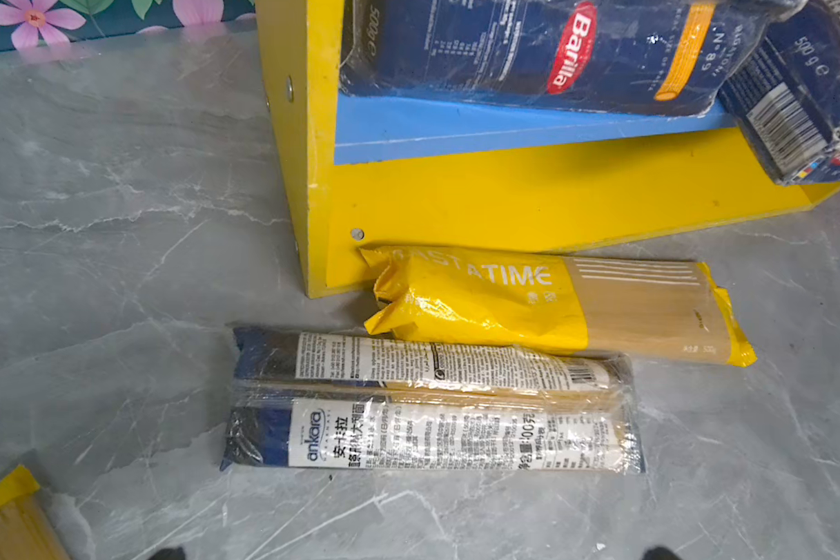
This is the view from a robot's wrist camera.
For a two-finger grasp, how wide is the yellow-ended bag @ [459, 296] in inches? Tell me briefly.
To fit around the yellow-ended bag @ [459, 296], the fingers should spread 2.9 inches.
